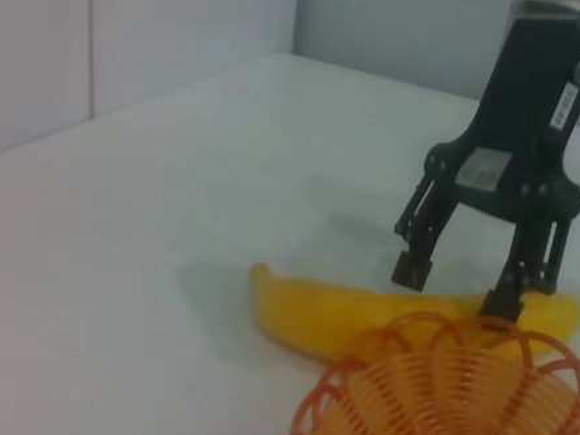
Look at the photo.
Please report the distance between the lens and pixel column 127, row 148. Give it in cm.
roughly 63.0 cm
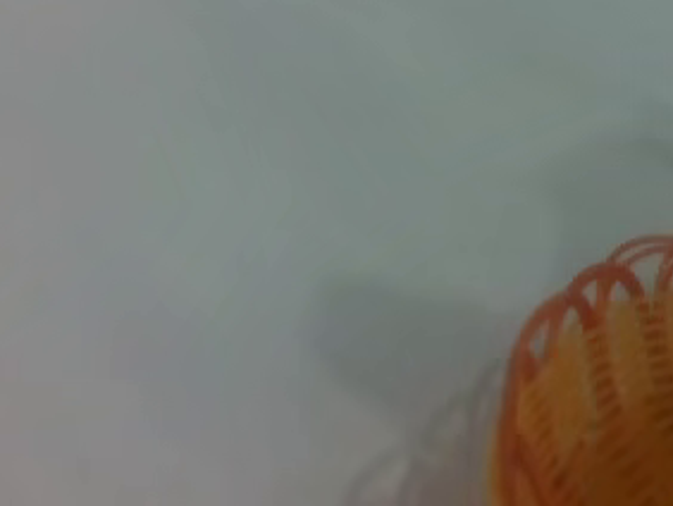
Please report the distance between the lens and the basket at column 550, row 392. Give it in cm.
roughly 31.7 cm
